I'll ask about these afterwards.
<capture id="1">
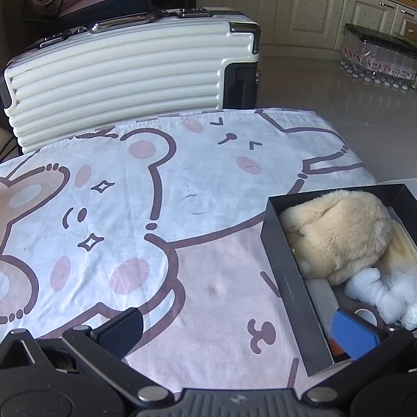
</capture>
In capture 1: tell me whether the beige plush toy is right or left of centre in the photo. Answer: right
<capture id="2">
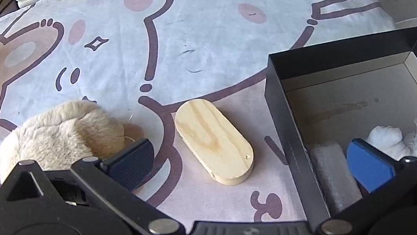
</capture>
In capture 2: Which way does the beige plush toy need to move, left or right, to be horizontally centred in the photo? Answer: right
